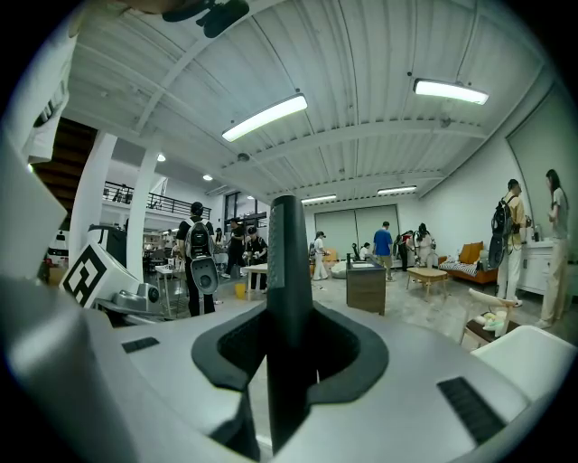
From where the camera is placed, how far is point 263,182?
12.228ft

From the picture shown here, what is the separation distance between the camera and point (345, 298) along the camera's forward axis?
2453 millimetres

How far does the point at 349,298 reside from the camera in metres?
1.526

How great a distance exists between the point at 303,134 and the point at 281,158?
0.813m

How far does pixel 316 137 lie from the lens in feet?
6.500

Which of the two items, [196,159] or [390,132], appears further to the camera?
[196,159]

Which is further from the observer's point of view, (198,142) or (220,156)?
(220,156)

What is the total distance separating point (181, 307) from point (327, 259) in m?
4.810

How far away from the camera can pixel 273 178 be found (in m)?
3.426

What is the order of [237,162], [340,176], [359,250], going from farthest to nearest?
1. [359,250]
2. [340,176]
3. [237,162]

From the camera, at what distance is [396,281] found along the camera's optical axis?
116.72 inches

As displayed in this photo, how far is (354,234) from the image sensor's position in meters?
4.893

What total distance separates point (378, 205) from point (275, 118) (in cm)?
469.6

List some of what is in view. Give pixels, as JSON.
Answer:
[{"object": "black rod", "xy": [290, 270]}]

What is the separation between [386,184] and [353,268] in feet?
11.076

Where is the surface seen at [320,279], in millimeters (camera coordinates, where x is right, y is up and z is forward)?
(928, -1529, 4153)

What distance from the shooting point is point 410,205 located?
155.51 inches

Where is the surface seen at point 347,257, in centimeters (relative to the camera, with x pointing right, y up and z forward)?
(82.4, -37.3, 189.7)
